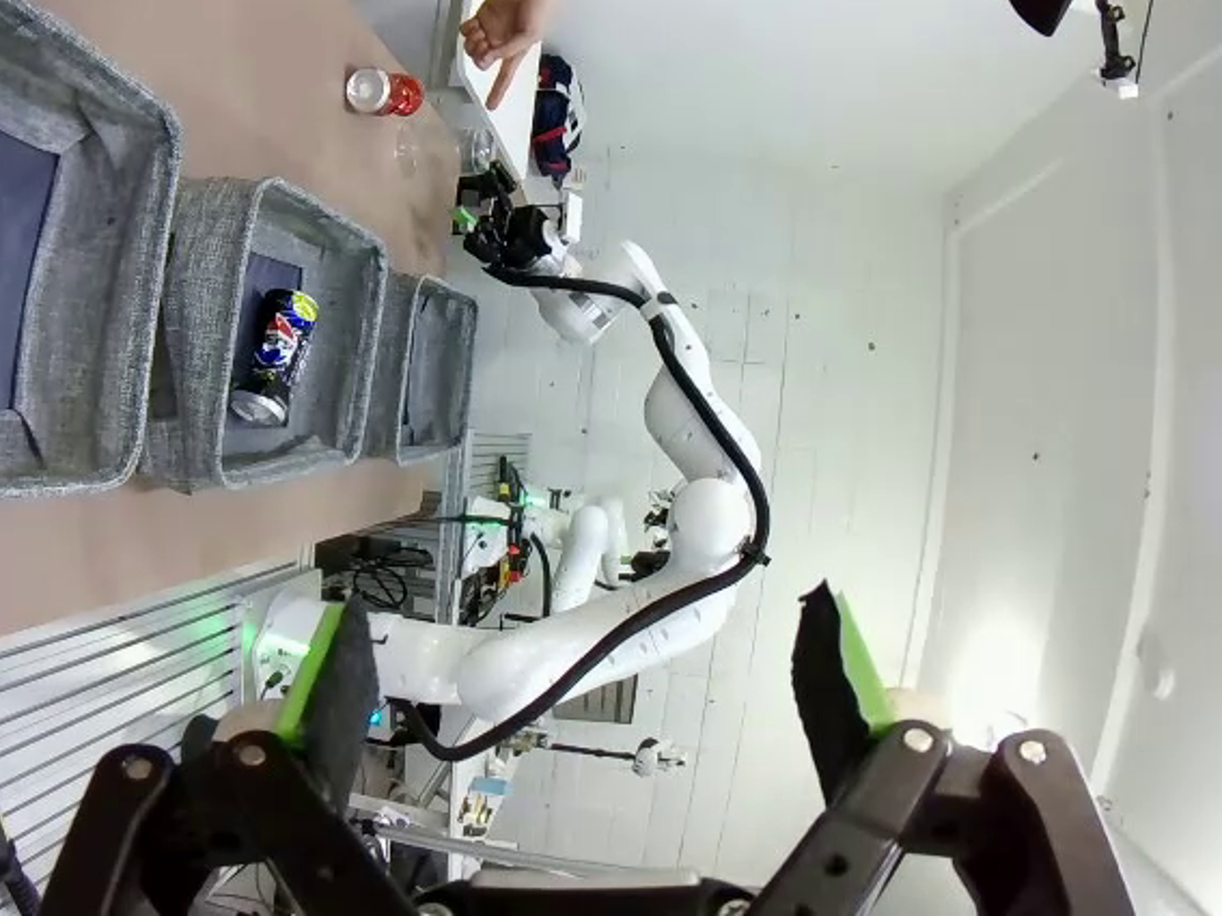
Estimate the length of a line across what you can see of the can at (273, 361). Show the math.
True size ≈ 12.0 cm
Endpoints: (254, 423), (295, 291)
Apparent size = √((295 − 254)² + (423 − 291)²) = 138 px
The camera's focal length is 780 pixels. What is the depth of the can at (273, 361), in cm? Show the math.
Distance = focal length × true size / apparent size = 780 × 12.0 / 138 = 67.8 cm
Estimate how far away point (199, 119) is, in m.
0.539
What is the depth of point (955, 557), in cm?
302.7
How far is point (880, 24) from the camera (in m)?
2.121
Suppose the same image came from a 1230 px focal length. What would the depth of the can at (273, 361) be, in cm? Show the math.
Distance = focal length × true size / apparent size = 1230 × 12.0 / 138 = 107.0 cm
